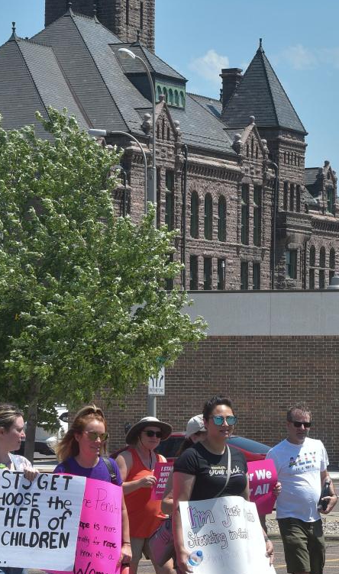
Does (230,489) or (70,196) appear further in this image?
(70,196)

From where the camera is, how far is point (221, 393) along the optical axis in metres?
46.6

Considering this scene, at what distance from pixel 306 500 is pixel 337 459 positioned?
102 feet

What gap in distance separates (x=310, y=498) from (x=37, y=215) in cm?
1513

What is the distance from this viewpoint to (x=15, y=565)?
9985 millimetres

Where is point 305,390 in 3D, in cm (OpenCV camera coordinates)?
(362, 275, 4552)

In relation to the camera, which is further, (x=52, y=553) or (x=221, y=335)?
(x=221, y=335)

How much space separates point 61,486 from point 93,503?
227mm

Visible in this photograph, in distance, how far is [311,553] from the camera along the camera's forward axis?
13724 mm

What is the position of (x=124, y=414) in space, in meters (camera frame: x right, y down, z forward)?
(-1.27, 3.54, 47.44)

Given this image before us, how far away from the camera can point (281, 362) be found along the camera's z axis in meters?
45.9

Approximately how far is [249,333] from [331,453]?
12.9 feet

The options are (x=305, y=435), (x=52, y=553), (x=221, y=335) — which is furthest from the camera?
(x=221, y=335)

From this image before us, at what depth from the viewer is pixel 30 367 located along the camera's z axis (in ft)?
85.4

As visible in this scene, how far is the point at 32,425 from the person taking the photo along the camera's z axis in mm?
28294

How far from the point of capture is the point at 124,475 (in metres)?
12.7

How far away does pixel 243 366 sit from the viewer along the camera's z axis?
4626cm

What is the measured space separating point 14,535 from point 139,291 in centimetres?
1744

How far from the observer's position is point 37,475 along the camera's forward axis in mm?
10192

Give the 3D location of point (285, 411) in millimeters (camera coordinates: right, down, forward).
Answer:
(3061, 3283, 45335)

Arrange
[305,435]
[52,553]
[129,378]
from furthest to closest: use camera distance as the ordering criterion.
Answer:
[129,378], [305,435], [52,553]

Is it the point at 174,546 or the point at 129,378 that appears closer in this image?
the point at 174,546

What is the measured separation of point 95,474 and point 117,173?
20271 millimetres
